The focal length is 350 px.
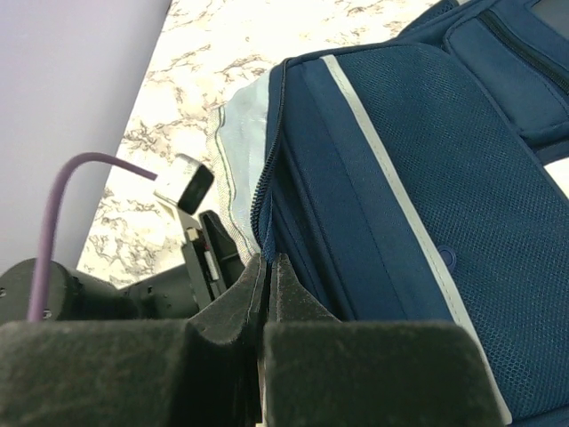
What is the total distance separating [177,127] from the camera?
624mm

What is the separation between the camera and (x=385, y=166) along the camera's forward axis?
205 millimetres

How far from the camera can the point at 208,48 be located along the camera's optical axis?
2.075 feet

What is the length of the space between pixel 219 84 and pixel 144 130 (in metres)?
0.19

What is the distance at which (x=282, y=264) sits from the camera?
127mm

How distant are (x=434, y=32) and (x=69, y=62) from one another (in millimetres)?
650

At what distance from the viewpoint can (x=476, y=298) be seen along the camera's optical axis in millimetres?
173

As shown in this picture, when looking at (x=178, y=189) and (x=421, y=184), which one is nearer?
(x=421, y=184)

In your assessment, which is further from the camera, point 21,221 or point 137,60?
point 137,60

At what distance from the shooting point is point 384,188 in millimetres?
199

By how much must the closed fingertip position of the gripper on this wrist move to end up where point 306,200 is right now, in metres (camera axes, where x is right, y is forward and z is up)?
(0.016, 0.045, 0.028)

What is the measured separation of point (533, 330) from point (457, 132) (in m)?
0.12

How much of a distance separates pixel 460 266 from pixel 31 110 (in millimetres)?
716

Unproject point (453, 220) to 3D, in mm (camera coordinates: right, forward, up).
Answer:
(93, 194, -2)

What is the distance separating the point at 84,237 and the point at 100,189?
105 millimetres

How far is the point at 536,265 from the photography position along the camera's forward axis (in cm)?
18.0

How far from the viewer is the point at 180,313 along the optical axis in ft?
0.85

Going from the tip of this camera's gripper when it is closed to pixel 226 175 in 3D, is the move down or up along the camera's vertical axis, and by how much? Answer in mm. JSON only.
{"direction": "up", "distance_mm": 39}

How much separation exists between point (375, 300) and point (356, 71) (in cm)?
15.0

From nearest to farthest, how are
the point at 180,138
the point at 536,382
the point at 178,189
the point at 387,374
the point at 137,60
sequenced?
the point at 387,374
the point at 536,382
the point at 178,189
the point at 180,138
the point at 137,60

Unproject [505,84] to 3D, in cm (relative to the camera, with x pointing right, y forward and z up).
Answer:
(15.2, 24.1, 9.2)

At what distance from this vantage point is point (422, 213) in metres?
0.20

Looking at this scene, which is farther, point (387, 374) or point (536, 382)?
point (536, 382)

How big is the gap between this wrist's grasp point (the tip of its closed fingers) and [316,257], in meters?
0.04

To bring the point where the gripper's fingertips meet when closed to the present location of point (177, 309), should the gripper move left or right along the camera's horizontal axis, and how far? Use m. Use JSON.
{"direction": "left", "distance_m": 0.077}

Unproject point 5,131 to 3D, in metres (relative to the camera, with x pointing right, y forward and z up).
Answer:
(-0.474, 0.579, 0.143)

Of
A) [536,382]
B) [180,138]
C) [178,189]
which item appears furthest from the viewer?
[180,138]
